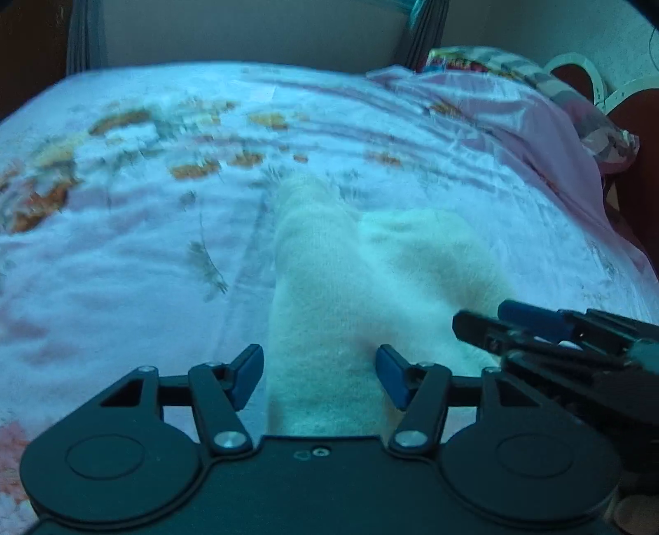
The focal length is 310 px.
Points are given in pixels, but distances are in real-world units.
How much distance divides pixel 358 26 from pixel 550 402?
6.136 feet

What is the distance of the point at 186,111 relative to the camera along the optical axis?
0.442 m

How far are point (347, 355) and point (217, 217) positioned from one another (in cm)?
18.3

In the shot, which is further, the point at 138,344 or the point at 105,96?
the point at 105,96

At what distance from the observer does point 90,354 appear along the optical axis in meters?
0.155

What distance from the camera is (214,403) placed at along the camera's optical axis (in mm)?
74

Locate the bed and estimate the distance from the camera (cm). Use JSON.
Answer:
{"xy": [123, 268], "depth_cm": 20.4}

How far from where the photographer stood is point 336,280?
0.177 metres

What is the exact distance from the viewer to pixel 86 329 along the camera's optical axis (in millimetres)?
164

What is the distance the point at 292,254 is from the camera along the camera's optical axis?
19.4cm

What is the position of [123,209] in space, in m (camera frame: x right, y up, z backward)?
(-0.193, 0.067, -0.248)

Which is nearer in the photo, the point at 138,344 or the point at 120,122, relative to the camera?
the point at 138,344

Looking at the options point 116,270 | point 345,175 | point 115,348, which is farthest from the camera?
point 345,175

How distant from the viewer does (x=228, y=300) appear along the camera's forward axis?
210mm

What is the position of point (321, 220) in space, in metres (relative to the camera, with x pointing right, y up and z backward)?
(-0.001, 0.041, -0.214)

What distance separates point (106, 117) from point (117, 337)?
0.503 metres

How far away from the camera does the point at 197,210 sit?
10.41 inches

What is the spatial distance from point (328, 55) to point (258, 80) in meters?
1.039
